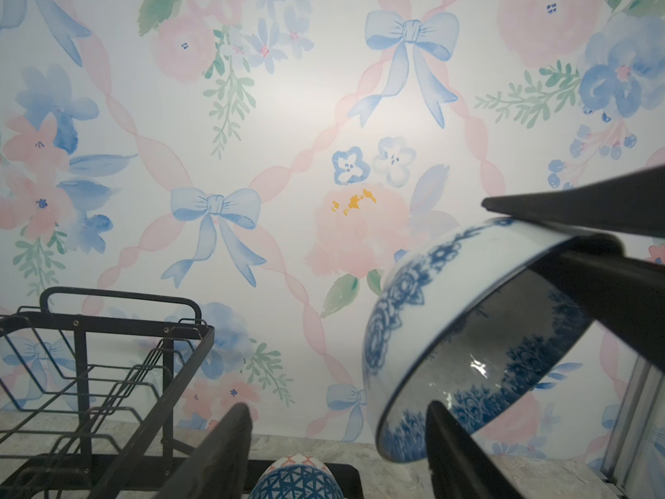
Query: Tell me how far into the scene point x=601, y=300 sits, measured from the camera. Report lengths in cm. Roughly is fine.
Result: Roughly 7 centimetres
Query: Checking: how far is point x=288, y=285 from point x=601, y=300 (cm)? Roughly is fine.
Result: Roughly 44 centimetres
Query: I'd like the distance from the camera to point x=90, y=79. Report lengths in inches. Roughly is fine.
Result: Roughly 17 inches
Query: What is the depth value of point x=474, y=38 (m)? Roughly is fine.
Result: Roughly 0.44 metres
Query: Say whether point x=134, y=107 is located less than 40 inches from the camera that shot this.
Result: Yep
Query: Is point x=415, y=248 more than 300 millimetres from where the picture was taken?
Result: Yep
